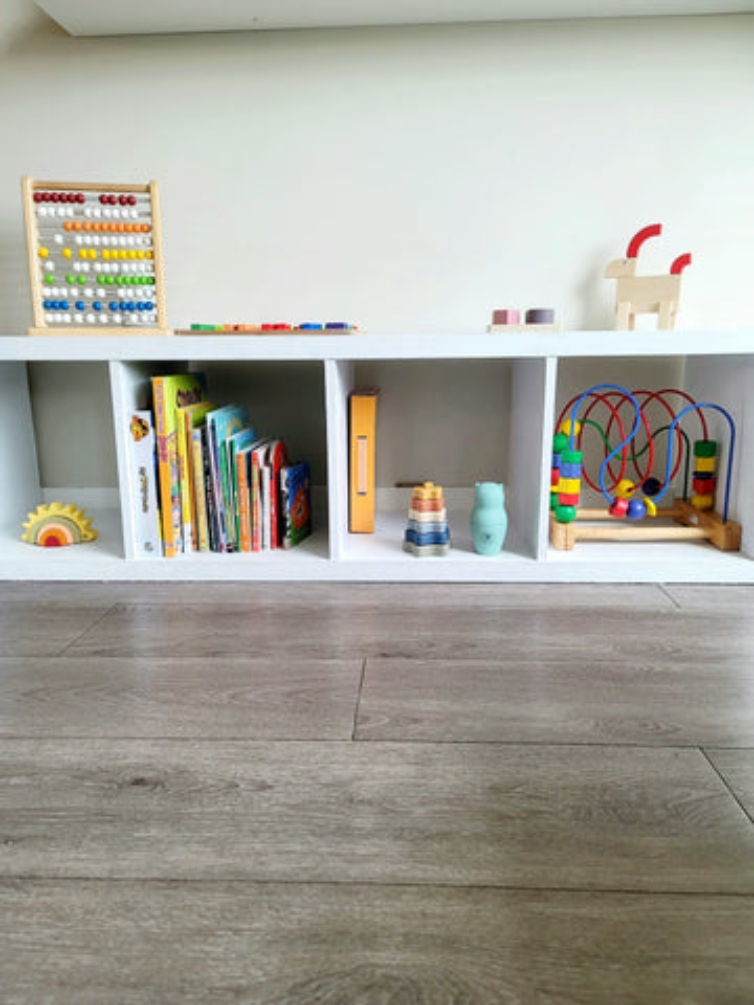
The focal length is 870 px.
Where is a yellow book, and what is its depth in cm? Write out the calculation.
Location: (363, 459)
Opposite edges: (361, 532), (363, 390)
Apparent span = sqrt((363 - 361)^2 + (532 - 390)^2) = 142 px
Real span ≈ 24.0 cm
Depth = focal length * real span / apparent span = 870 * 24.0 / 142 = 147.0 cm
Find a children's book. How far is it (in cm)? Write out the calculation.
Location: (168, 449)
Opposite edges: (166, 555), (176, 373)
Apparent span = sqrt((176 - 166)^2 + (555 - 373)^2) = 182 px
Real span ≈ 28.4 cm
Depth = focal length * real span / apparent span = 870 * 28.4 / 182 = 135.8 cm
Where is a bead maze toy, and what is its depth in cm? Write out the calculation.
Location: (644, 480)
Opposite edges: (553, 451), (729, 493)
Apparent span = sqrt((729 - 553)^2 + (493 - 451)^2) = 181 px
Real span ≈ 30.0 cm
Depth = focal length * real span / apparent span = 870 * 30.0 / 181 = 144.2 cm
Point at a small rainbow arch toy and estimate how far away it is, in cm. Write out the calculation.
Location: (57, 526)
Opposite edges: (24, 526), (91, 524)
Apparent span = sqrt((91 - 24)^2 + (526 - 524)^2) = 67 px
Real span ≈ 11.1 cm
Depth = focal length * real span / apparent span = 870 * 11.1 / 67 = 144.1 cm
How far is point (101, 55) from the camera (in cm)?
153.8
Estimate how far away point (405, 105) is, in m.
1.534
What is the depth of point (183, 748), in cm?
91.2
